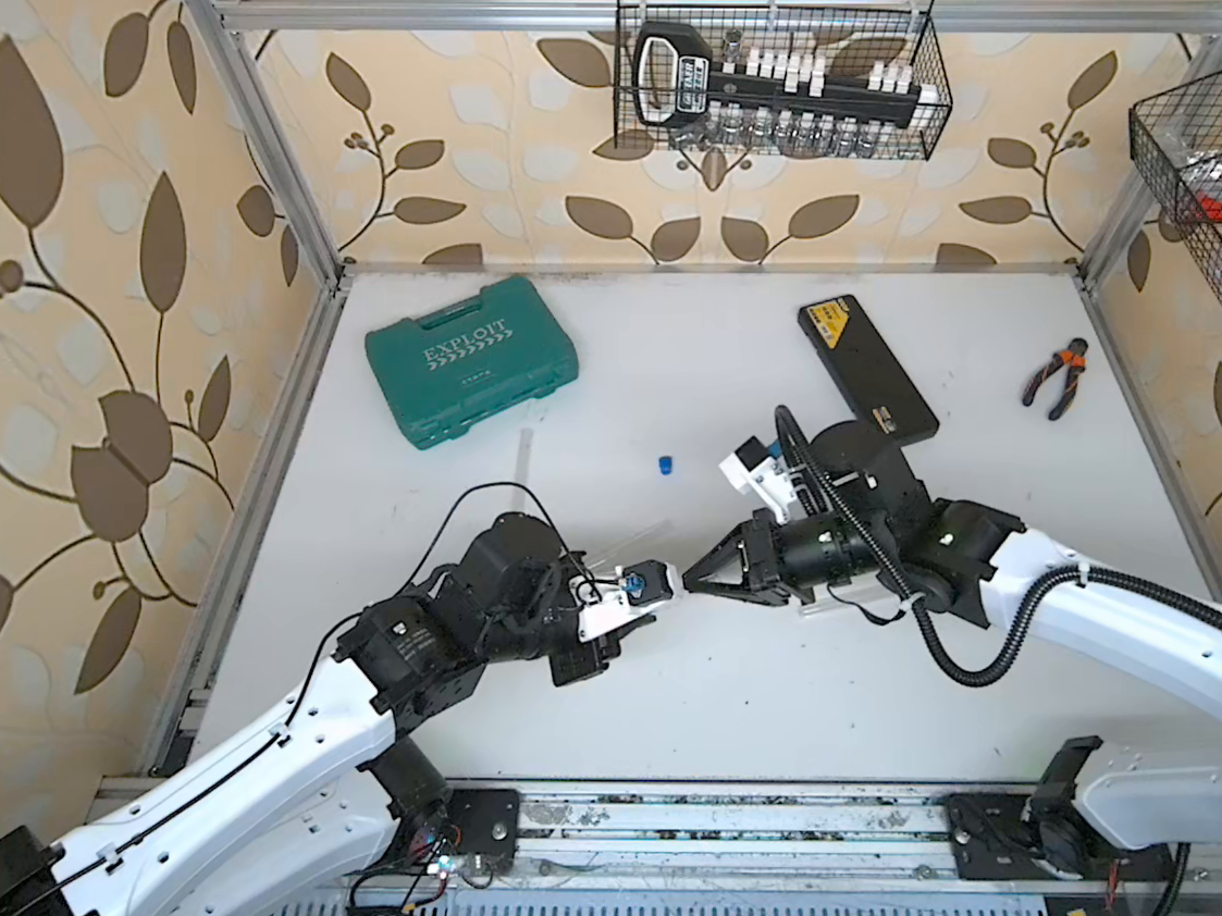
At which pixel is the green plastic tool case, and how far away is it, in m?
(444, 370), 1.048 m
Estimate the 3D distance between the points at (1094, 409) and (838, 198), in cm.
44.9
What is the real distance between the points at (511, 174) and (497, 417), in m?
0.35
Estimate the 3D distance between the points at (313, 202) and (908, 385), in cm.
88.9
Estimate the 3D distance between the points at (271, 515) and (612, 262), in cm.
59.0
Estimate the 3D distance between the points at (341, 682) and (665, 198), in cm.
79.8
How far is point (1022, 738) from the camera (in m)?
0.82
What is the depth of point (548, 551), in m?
0.59
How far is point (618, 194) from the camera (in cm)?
115.2
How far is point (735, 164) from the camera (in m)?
1.12
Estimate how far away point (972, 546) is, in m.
0.58
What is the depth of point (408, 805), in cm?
64.0
